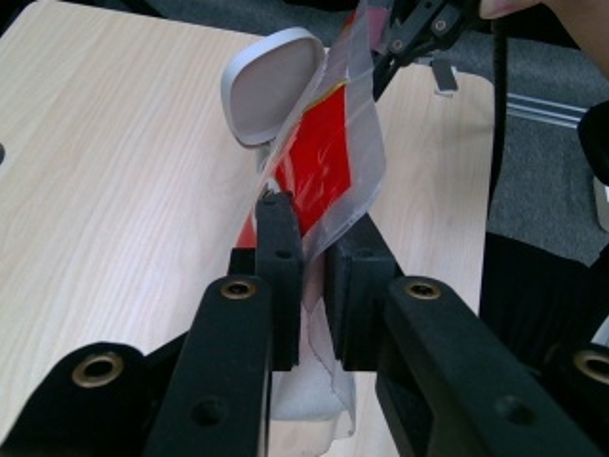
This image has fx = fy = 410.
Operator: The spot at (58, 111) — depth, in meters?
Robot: 0.445m
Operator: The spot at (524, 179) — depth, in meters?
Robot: 1.144m
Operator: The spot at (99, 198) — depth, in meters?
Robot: 0.398m
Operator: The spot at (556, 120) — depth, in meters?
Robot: 1.236m
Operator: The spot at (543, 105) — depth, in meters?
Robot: 1.256m
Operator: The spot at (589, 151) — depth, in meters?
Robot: 0.376m
